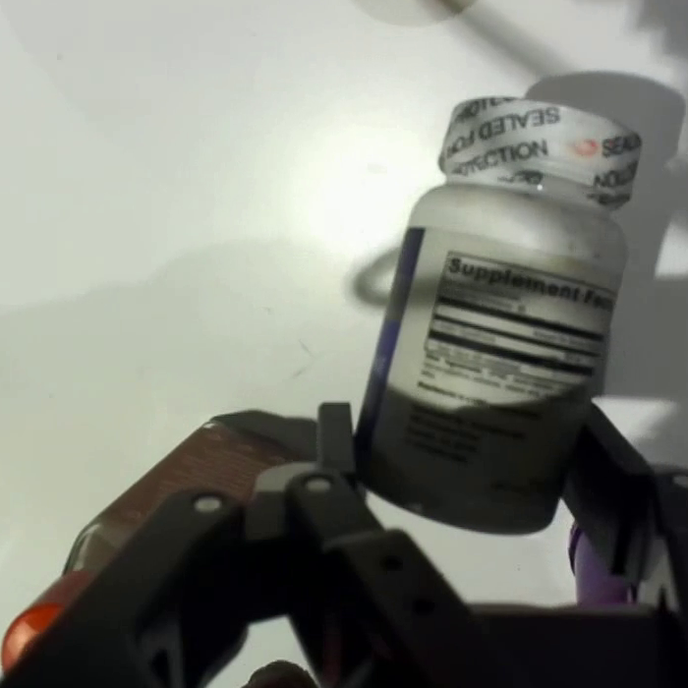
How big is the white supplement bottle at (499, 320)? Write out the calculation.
Actual size: about 8.3 cm
Endpoints: (451, 523), (552, 104)
Size in pixels = sqrt((552 - 451)^2 + (523 - 104)^2) = 431 px
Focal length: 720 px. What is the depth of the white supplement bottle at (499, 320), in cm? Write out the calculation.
Distance = focal length * actual size / size in pixels = 720 * 8.3 / 431 = 13.9 cm
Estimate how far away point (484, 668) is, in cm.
7.5
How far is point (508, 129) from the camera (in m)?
0.139
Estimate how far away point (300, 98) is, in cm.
22.1
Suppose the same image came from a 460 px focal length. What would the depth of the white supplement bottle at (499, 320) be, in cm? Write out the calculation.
Distance = focal length * actual size / size in pixels = 460 * 8.3 / 431 = 8.9 cm
